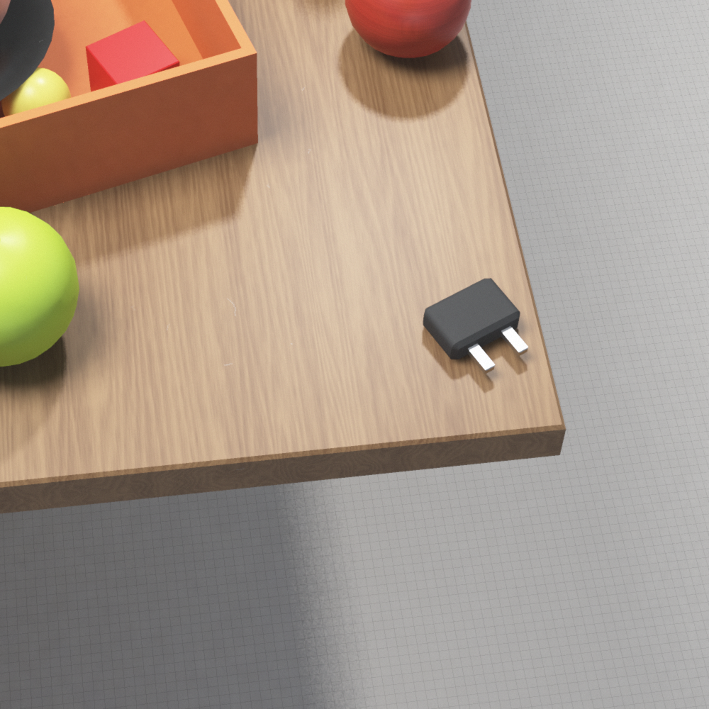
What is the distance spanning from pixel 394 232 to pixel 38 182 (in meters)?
0.20

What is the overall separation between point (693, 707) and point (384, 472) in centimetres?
95.8

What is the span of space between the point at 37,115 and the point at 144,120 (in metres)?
0.07

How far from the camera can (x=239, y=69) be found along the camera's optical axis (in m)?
1.05

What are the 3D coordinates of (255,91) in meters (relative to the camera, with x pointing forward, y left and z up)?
(1.068, 0.056, 0.149)

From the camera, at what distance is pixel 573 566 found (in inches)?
76.90

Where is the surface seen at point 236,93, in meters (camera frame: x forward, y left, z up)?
(1.062, 0.066, 0.147)

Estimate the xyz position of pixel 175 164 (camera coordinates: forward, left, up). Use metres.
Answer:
(1.088, 0.103, 0.110)

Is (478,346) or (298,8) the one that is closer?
(478,346)

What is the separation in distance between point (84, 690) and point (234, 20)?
0.97 meters

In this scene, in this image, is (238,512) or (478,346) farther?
(238,512)

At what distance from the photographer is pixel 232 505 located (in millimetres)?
1981

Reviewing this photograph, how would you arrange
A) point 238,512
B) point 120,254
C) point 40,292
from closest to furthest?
point 40,292 → point 120,254 → point 238,512

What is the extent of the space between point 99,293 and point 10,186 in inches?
3.07

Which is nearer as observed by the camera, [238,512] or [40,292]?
[40,292]

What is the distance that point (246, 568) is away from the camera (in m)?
1.94

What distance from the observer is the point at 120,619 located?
1.90 meters

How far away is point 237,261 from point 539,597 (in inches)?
37.87

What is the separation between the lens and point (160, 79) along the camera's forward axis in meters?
1.03

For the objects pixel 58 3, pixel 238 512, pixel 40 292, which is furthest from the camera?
pixel 238 512

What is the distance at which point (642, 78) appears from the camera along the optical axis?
2.35 metres

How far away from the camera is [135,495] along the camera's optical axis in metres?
0.99

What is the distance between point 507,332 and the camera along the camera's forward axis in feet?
3.35
